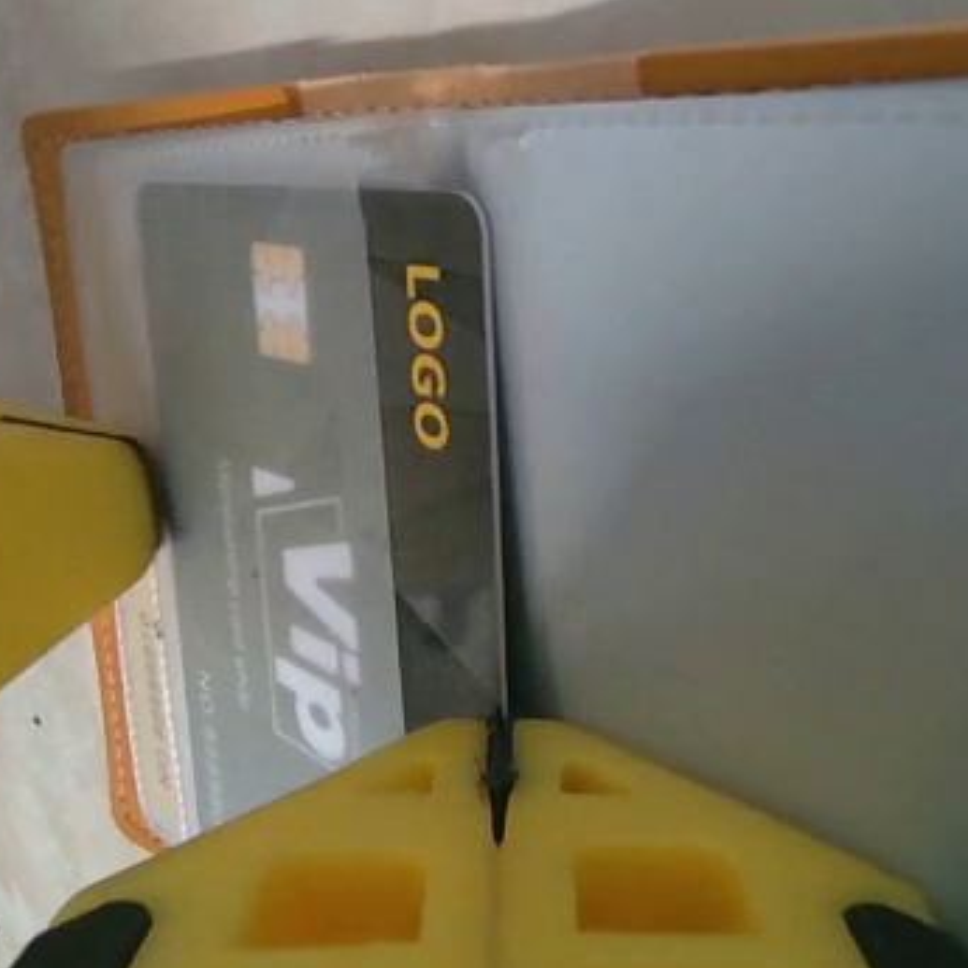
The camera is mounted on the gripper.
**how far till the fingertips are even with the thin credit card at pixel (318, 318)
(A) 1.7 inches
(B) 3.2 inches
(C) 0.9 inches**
(C) 0.9 inches

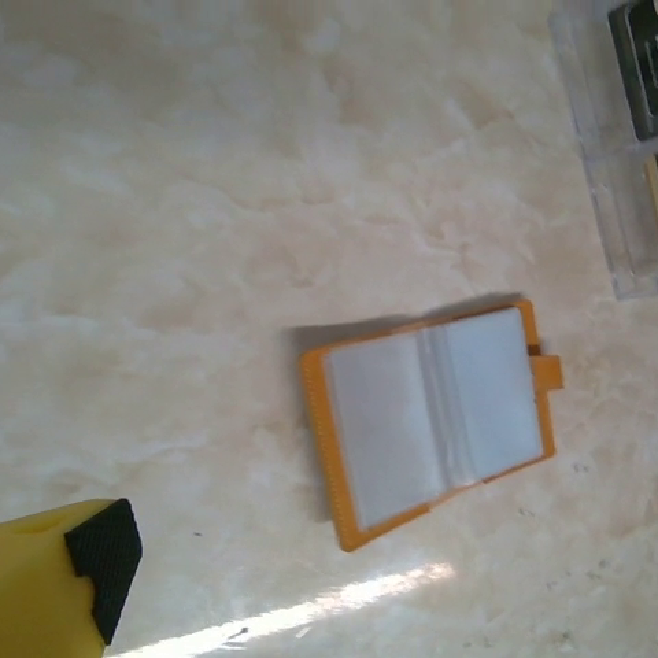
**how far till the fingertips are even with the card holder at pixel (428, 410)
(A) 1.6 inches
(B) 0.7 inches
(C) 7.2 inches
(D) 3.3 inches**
(C) 7.2 inches

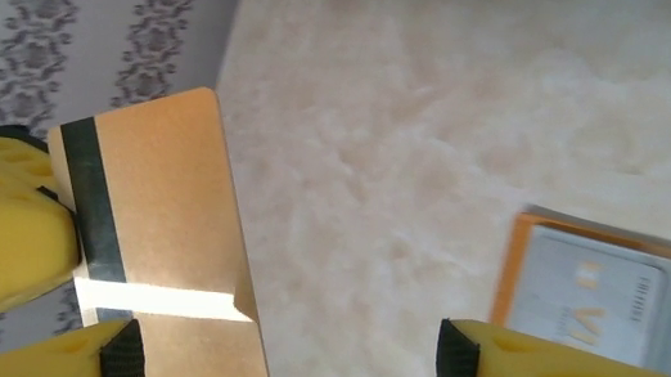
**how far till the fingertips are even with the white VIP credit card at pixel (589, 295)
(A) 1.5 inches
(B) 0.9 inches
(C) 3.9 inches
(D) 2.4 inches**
(C) 3.9 inches

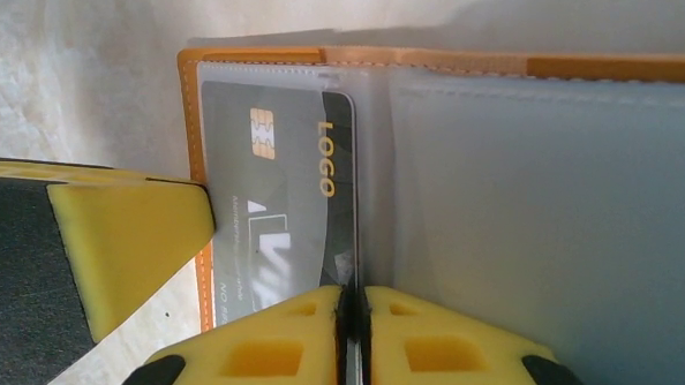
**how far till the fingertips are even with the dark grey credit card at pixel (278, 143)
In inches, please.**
0.9 inches.

